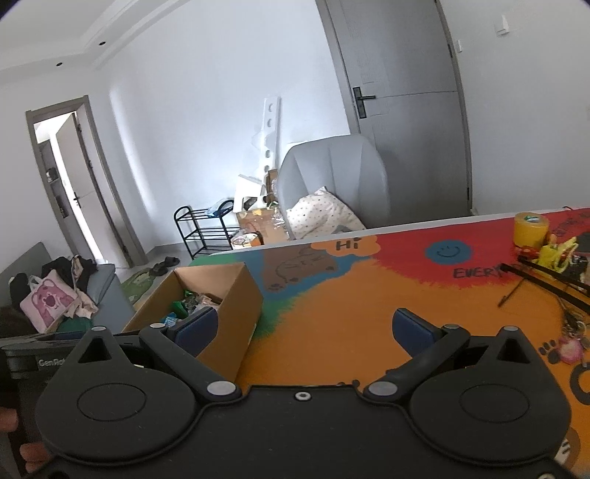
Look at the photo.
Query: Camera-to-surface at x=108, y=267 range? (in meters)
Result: 1.51m
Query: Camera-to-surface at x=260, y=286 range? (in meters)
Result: 0.55m
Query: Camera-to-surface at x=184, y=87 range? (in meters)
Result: 1.94m
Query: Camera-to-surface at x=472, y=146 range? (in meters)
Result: 1.62m
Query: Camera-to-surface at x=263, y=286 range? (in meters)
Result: 0.55m
